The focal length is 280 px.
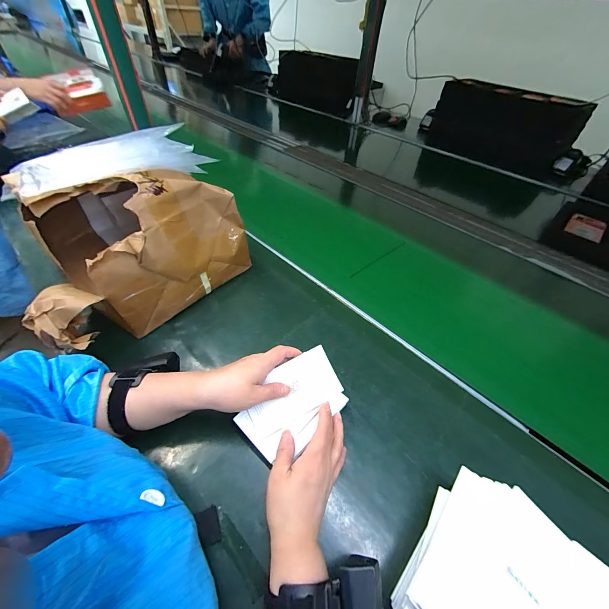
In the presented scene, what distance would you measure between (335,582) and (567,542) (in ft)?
0.64

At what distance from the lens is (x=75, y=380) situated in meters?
0.32

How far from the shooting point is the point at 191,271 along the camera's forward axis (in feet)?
1.52

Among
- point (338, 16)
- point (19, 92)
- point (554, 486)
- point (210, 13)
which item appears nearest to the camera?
point (554, 486)

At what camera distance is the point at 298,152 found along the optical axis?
1.01 meters

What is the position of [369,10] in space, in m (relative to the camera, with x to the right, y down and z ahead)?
(0.255, -1.151, 1.109)

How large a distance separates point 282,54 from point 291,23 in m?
0.13

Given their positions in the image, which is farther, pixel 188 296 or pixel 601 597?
pixel 188 296

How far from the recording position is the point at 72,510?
0.604ft

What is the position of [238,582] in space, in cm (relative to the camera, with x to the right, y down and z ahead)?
(-6.5, 27.2, 27.8)

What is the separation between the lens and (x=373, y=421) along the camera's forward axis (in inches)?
14.76

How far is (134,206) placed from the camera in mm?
386

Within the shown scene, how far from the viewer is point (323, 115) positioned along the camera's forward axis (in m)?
1.41

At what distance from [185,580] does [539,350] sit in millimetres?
690

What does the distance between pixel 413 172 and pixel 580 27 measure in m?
0.96

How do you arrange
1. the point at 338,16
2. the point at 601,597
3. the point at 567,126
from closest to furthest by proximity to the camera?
the point at 601,597
the point at 567,126
the point at 338,16

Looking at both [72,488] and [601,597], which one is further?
[601,597]

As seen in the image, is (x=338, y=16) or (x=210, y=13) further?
(x=210, y=13)

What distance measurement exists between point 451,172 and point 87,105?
1.47 metres

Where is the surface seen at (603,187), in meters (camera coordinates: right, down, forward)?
(0.931, -0.364, 0.883)

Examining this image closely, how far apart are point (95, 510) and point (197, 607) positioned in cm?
9.7

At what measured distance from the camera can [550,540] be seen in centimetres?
23.2

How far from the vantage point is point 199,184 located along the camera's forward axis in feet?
1.46
